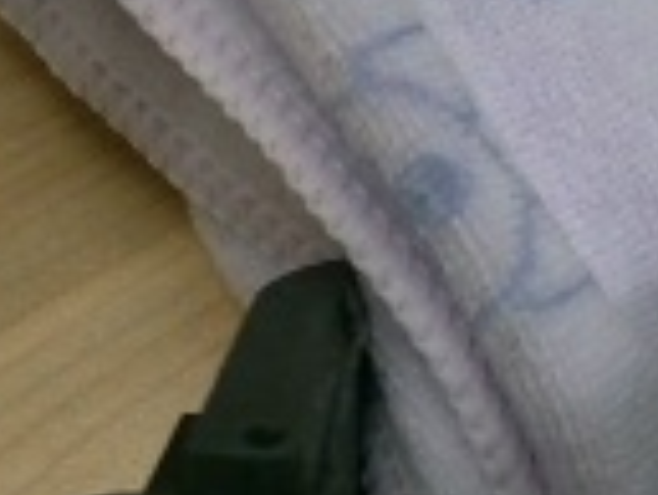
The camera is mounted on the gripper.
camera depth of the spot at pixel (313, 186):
8.8 cm
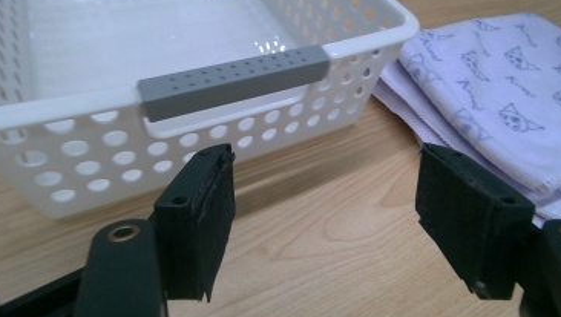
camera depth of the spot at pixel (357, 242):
18.3 cm
